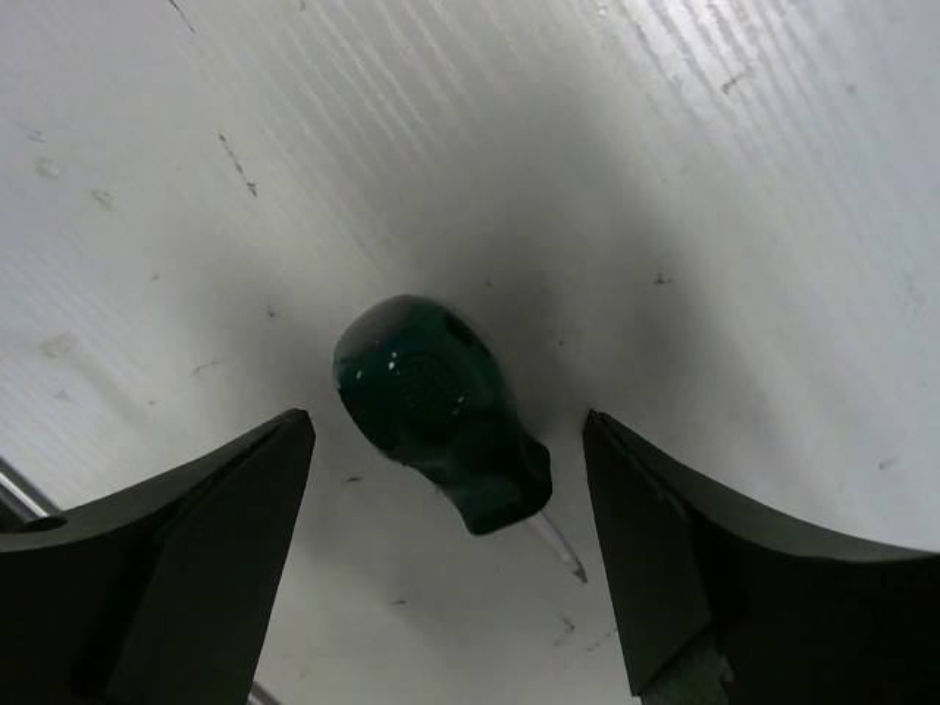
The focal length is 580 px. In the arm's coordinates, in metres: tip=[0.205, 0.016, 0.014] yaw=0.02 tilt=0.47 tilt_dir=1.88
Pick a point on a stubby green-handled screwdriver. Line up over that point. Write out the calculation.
Stubby green-handled screwdriver: pixel (422, 388)
Where the gripper would land: (445, 425)
Error right in the image ≈ -0.001 m
Error up in the image ≈ 0.022 m
Image right, in the arm's axes = (cos(yaw), sin(yaw)) = (cos(0.02), sin(0.02)) = (1.000, 0.020)
Image up, in the arm's axes = (-sin(yaw), cos(yaw)) = (-0.020, 1.000)
Move = error right × image right + error up × image up = -0.001 × (1.000, 0.020) + 0.022 × (-0.020, 1.000) = (-0.001, 0.022) m
Target = tip + move = (0.205, 0.016) + (-0.001, 0.022) = (0.204, 0.038) m
Distance to move = √((-0.001)² + 0.022²) = 0.022 m
Lined up to begin with (within 0.02 m)? 0.022 ≥ 0.02, so no
